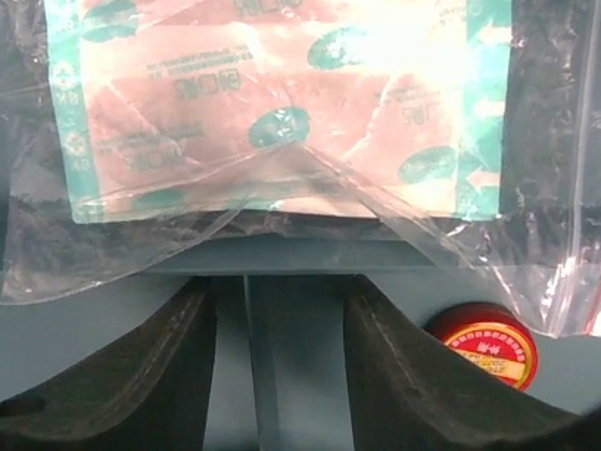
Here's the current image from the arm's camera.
1. Which of point (252,148) and point (261,366) is at the front, depth-wise?
Point (252,148) is closest.
2. If I drew a straight line from point (142,212) to point (420,156), how long would it be?
5.8 centimeters or so.
3. Measure how far point (252,148) and point (100,240) are from each other.
Around 3.7 centimeters, point to point.
4. What is the distance between the camera and point (131,183)?
It's 13.0 centimeters away.
5. distance from camera to point (374,239)?
It's 13.4 centimeters away.
6. Looking at this photo, what's the depth of point (420,156)?
Somewhere near 12.7 centimeters.
